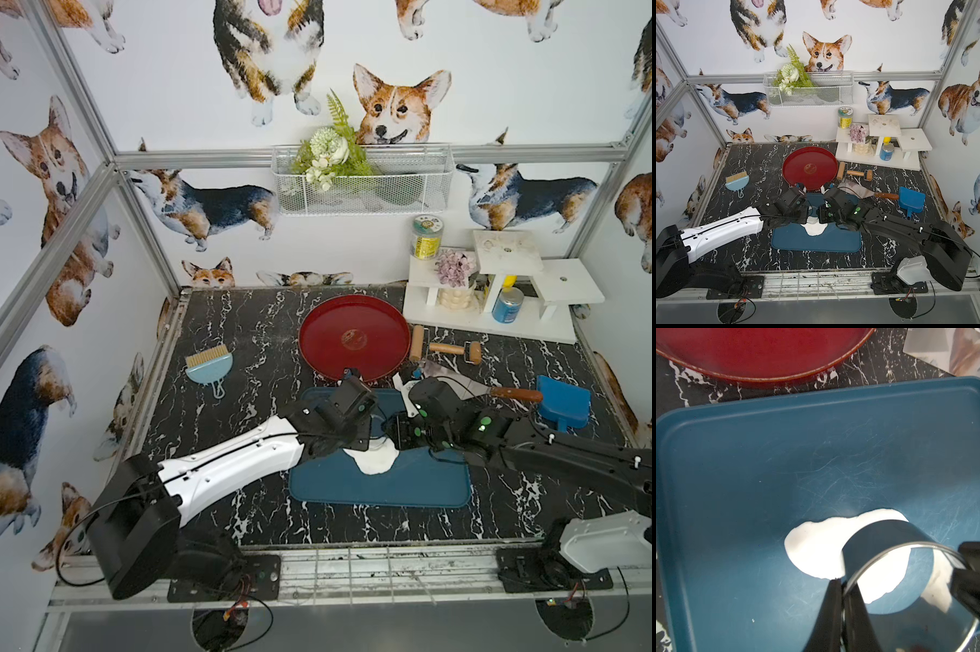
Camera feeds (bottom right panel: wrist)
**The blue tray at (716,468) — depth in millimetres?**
188 mm

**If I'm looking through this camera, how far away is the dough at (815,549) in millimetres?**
182 mm

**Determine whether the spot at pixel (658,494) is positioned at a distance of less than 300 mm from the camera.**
yes

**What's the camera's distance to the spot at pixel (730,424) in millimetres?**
190 mm

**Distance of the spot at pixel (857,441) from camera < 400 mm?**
yes

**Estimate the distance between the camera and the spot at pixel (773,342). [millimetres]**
199 mm

